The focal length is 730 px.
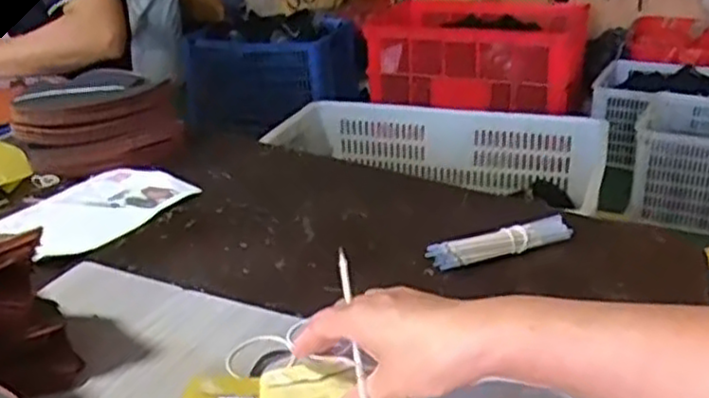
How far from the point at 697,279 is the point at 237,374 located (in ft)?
1.299

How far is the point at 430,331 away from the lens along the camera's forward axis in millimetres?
411

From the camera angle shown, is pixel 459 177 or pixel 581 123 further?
pixel 459 177

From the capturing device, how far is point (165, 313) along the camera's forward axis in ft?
1.965

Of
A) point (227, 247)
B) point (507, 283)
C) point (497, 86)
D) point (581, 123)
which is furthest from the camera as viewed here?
point (497, 86)

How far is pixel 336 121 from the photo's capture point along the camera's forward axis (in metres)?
1.597

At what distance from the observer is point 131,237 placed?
2.454 feet

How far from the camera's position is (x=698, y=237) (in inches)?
92.98

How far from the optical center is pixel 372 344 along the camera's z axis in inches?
17.46

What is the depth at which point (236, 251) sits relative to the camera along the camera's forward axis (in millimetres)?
712

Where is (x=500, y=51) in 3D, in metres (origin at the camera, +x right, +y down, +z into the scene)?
(0.550, -0.553, 2.746)

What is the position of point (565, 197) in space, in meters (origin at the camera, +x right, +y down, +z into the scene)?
(0.416, -0.003, 1.444)

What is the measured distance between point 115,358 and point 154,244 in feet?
0.643

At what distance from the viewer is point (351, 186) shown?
83.2 cm

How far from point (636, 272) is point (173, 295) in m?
0.400

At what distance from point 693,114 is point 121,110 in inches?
86.52

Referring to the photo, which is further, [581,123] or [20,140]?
[581,123]

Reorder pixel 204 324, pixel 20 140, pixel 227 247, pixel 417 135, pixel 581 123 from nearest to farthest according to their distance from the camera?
pixel 204 324, pixel 227 247, pixel 20 140, pixel 581 123, pixel 417 135

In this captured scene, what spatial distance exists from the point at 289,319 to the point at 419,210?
214 millimetres

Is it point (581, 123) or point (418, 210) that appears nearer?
point (418, 210)

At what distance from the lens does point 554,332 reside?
37.8 centimetres

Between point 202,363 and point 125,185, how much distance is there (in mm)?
388

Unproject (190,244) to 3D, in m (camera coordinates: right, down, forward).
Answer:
(-0.162, 0.045, 0.722)
